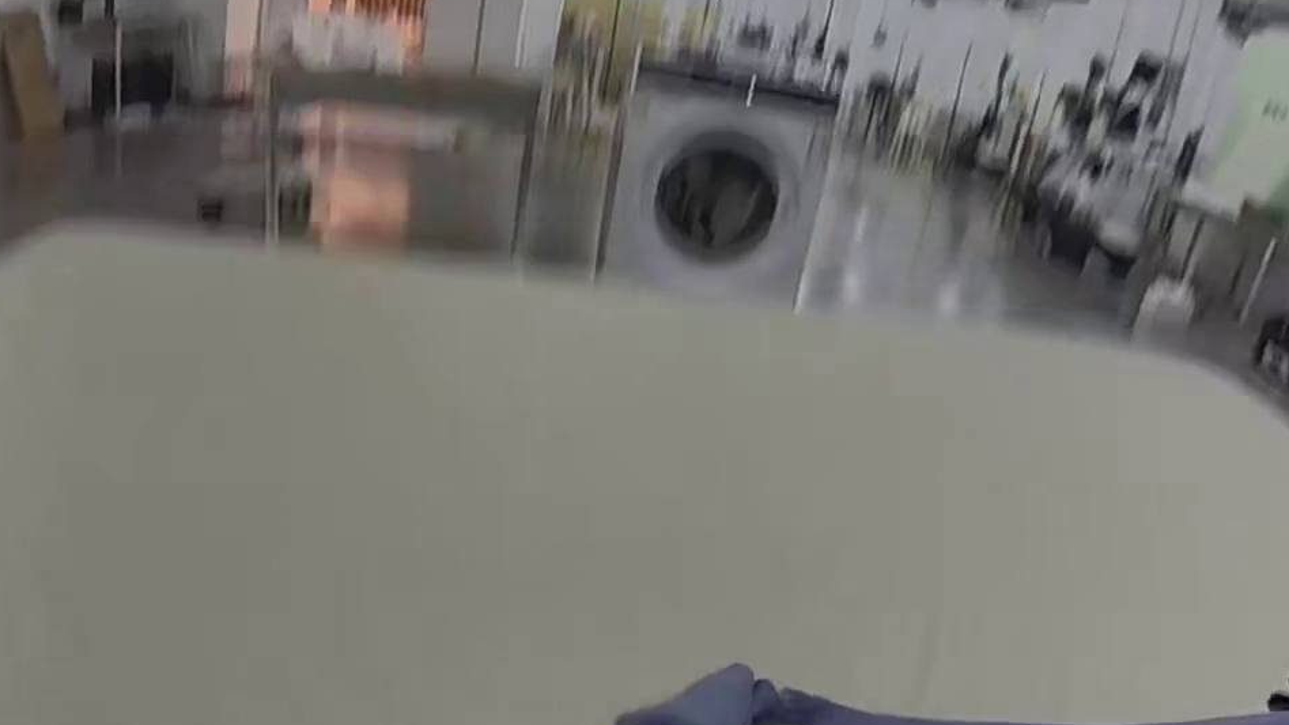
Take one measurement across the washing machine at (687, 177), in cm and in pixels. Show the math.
True size ≈ 60.2 cm
Opposite edges: (616, 163), (820, 204)
Size in the image = sqrt((820 - 616)^2 + (204 - 163)^2) = 208 px
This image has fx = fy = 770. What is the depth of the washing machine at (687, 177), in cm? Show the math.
Depth = focal length * true size / size in the image = 770 * 60.2 / 208 = 222.9 cm
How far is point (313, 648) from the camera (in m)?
0.398
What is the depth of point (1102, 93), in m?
5.200
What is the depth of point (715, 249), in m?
2.258
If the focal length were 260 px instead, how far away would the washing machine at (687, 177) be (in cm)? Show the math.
Depth = focal length * true size / size in the image = 260 * 60.2 / 208 = 75.2 cm
